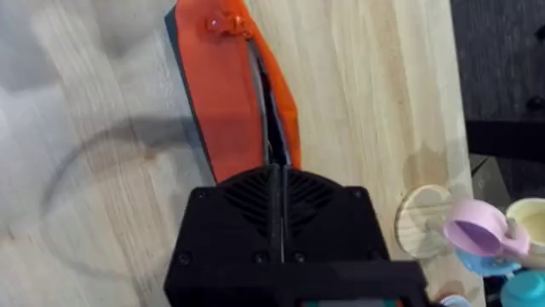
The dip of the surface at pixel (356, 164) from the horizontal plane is 0 deg.
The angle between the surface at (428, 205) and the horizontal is 2 deg.
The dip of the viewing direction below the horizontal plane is 70 deg.
